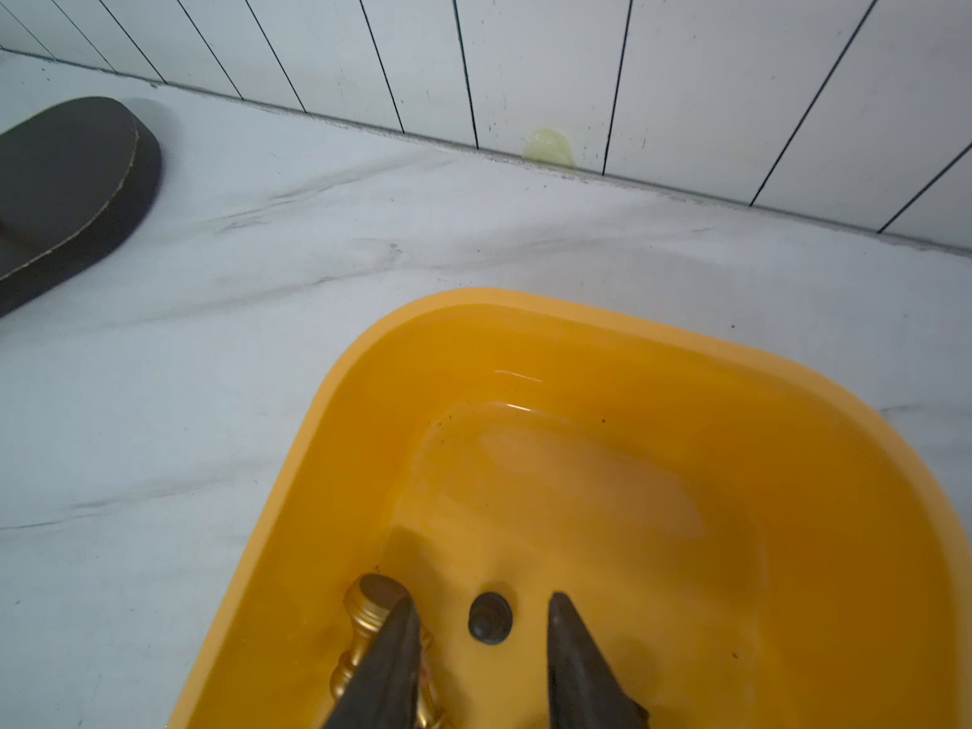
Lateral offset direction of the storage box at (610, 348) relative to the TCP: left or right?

right

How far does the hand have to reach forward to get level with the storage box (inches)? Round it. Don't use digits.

two inches

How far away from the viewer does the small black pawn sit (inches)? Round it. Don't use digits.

six inches

